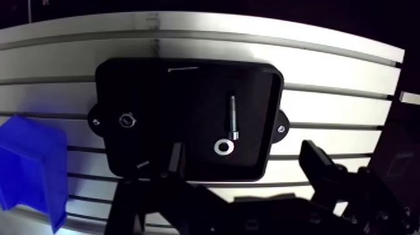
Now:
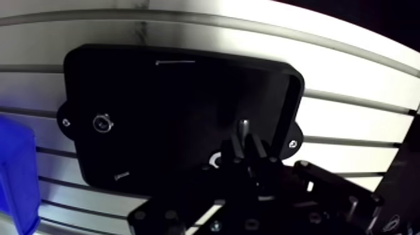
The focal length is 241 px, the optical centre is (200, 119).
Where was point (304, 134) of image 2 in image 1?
[290, 121]
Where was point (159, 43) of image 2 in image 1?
[169, 55]
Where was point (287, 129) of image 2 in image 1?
[273, 117]
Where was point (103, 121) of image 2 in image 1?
[127, 118]
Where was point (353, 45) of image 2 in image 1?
[325, 45]
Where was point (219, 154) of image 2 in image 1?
[222, 140]
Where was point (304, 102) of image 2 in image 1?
[287, 94]
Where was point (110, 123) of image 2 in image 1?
[134, 120]
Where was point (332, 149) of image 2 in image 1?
[318, 133]
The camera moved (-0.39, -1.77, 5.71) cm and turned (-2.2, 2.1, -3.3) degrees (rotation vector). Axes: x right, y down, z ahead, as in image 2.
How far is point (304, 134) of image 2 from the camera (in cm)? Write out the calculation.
In image 1: (290, 121)
Lens distortion: too large to triangulate
Depth by eye ≈ 22.9 cm
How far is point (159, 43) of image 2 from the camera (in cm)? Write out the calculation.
In image 1: (169, 55)
Lens distortion: too large to triangulate
Depth by eye ≈ 18.3 cm
